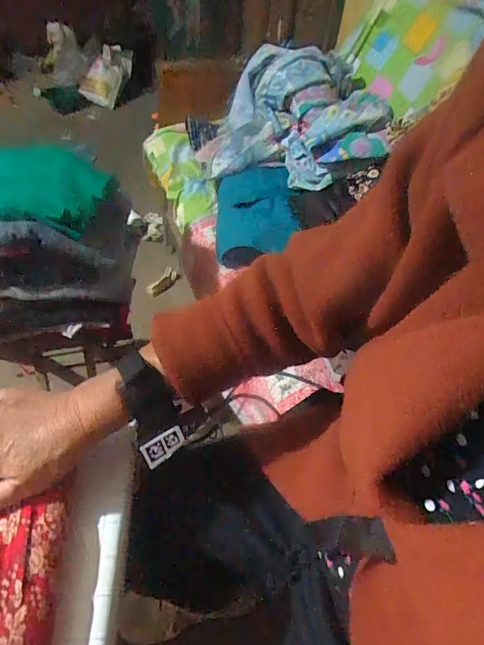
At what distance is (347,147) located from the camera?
2.490ft

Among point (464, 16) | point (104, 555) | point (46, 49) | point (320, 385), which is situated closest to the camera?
point (104, 555)

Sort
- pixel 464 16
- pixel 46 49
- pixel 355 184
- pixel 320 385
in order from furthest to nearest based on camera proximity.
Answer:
pixel 46 49
pixel 464 16
pixel 320 385
pixel 355 184

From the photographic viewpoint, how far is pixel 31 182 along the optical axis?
1.798 ft

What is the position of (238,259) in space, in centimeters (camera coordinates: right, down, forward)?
(-0.8, -12.1, 76.1)

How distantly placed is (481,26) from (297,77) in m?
0.449

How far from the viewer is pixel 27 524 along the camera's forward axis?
320 millimetres

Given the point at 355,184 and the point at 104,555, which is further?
the point at 355,184

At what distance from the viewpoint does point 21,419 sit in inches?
13.13

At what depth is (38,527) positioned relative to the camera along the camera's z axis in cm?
32.0

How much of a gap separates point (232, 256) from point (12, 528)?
0.549 m

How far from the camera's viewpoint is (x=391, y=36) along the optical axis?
1073 mm

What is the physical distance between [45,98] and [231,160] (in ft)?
5.634

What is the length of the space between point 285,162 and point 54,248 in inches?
23.01

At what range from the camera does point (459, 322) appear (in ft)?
0.627

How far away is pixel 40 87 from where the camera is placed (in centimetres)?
200.4

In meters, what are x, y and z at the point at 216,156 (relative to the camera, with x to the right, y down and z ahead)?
(-0.060, -0.391, 0.946)

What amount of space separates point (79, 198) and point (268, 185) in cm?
48.0

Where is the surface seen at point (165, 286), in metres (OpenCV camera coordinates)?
(-0.242, -0.112, 1.267)

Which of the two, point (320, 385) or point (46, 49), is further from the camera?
point (46, 49)

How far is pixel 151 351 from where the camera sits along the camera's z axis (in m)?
0.356

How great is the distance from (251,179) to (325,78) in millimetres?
320

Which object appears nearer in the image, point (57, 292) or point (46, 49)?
point (57, 292)
